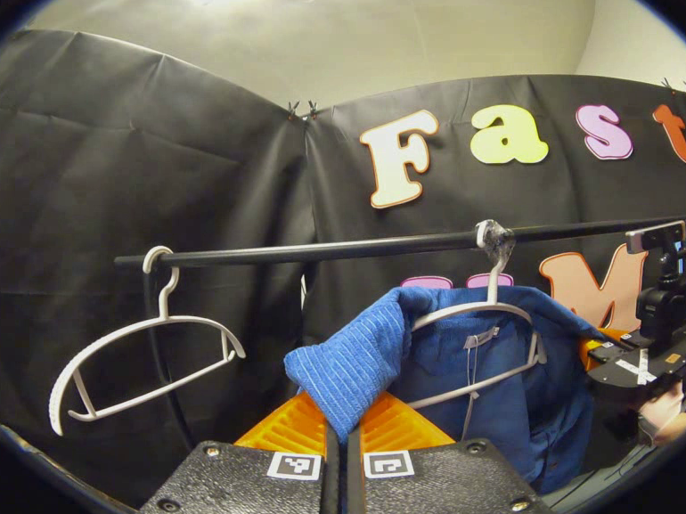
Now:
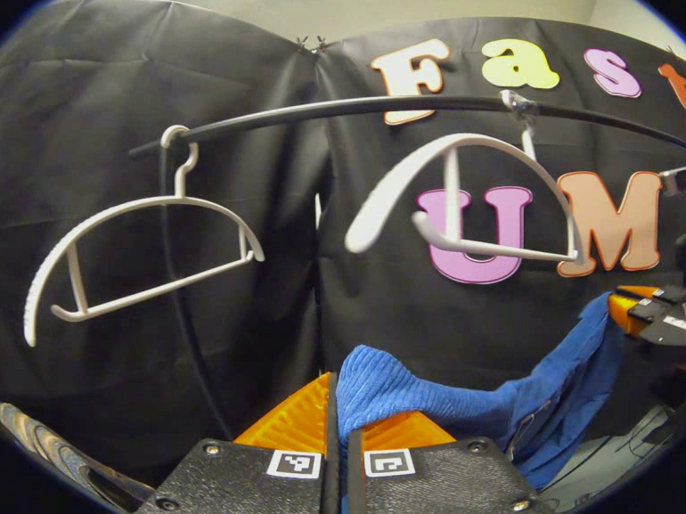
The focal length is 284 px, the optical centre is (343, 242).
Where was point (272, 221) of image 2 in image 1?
[257, 304]
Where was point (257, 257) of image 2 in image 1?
[239, 354]
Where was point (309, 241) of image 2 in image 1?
[293, 321]
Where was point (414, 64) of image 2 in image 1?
[402, 140]
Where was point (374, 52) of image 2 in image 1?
[364, 123]
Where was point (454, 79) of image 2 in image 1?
[442, 157]
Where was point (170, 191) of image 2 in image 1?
[154, 307]
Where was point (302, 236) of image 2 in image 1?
[287, 317]
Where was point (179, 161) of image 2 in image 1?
[162, 281]
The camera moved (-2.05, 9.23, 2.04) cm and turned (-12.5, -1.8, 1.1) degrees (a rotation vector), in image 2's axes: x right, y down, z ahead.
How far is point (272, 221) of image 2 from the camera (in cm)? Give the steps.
Same point in image 1: (257, 304)
Lens distortion: too large to triangulate
Estimated depth: about 75.3 cm
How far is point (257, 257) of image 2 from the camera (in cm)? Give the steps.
Same point in image 1: (239, 354)
Lens distortion: too large to triangulate
Estimated depth: about 45.4 cm
